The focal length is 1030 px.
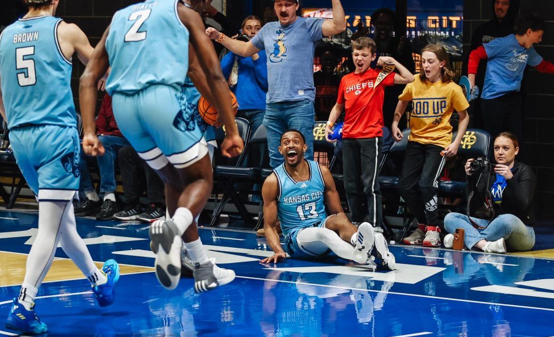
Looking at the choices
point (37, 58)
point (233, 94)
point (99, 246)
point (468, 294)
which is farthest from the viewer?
point (233, 94)

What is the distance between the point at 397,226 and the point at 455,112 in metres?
2.14

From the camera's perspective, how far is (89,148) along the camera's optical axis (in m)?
5.22

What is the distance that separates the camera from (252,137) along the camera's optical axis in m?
10.4

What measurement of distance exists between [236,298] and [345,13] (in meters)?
6.51

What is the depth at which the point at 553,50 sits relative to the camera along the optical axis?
36.8ft

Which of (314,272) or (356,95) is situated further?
(356,95)

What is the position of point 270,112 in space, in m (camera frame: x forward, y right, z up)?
(9.33, -0.06, 0.51)

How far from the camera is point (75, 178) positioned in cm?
547

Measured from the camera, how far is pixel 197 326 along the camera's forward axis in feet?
18.5

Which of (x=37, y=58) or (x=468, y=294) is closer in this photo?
(x=37, y=58)

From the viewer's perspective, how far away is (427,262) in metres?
8.13

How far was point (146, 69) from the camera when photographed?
17.0 ft

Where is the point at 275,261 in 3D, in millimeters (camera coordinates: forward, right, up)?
(7776, -10, -704)

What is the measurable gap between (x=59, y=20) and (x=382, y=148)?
468 centimetres

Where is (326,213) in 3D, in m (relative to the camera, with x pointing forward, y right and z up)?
(9.04, 0.44, -0.40)

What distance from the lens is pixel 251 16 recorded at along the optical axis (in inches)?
412

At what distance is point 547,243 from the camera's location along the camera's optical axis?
934 cm

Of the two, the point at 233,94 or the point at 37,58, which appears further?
the point at 233,94

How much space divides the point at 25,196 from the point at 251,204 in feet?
10.8

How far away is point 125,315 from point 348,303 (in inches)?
53.7

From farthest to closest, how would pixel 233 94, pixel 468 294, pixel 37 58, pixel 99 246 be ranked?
1. pixel 233 94
2. pixel 99 246
3. pixel 468 294
4. pixel 37 58

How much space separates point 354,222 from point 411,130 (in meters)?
1.01
